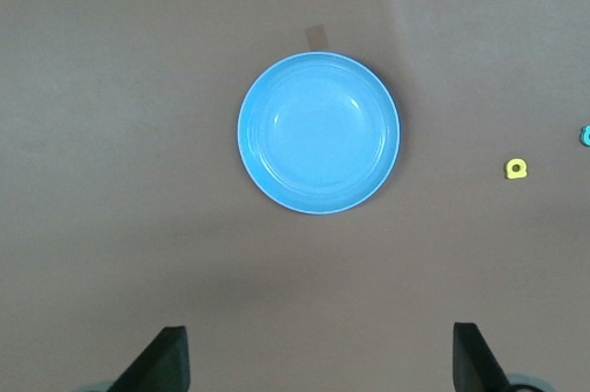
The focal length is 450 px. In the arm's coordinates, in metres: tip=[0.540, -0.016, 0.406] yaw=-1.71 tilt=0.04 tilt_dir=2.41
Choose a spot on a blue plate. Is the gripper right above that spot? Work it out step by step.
Blue plate: pixel (318, 125)
Where the gripper would land: (350, 174)
Gap right in the image ≈ -0.040 m
Gap up in the image ≈ 0.063 m
Image right, in the arm's axes = (cos(yaw), sin(yaw)) = (cos(-1.71), sin(-1.71)) = (-0.139, -0.990)
Image up, in the arm's axes = (-sin(yaw), cos(yaw)) = (0.990, -0.139)
Move = gap right × image right + gap up × image up = -0.040 × (-0.139, -0.990) + 0.063 × (0.990, -0.139) = (0.068, 0.031) m
Target = tip + move = (0.540, -0.016) + (0.068, 0.031) = (0.608, 0.015) m
Distance to move = √(0.068² + 0.031²) = 0.075 m
Lined up (within 0.02 m)? 0.075 ≥ 0.02, so no
